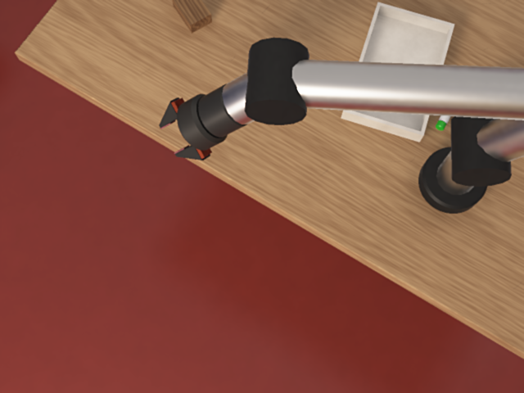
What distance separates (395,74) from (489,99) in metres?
0.11

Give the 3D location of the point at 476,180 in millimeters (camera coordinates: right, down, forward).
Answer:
(303, -23, 967)

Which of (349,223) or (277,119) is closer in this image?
(277,119)

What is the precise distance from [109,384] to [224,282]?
16.45 inches

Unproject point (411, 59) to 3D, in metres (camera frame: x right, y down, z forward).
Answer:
(0.259, -0.237, 1.181)

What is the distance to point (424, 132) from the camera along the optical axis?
3.655ft

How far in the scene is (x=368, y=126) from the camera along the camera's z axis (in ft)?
3.76

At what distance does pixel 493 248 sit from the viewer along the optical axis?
108.7 cm

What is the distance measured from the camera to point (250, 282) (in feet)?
6.39

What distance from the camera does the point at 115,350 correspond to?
1890mm

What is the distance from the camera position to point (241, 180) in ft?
3.66

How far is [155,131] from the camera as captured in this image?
1141 mm

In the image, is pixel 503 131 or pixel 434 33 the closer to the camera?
pixel 503 131

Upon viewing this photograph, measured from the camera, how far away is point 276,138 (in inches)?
44.83

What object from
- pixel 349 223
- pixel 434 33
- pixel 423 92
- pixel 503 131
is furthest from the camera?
pixel 434 33

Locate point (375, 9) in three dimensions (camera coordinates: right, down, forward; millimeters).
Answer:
(202, -332, 1213)

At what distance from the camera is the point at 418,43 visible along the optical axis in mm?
1190

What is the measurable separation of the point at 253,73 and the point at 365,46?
35.9cm

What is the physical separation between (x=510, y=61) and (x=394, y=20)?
214 millimetres

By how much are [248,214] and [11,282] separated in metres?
0.70

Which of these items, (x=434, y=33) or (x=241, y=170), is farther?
(x=434, y=33)

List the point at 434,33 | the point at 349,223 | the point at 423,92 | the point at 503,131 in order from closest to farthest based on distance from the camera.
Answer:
the point at 423,92 → the point at 503,131 → the point at 349,223 → the point at 434,33

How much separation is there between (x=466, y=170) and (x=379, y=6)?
393 millimetres
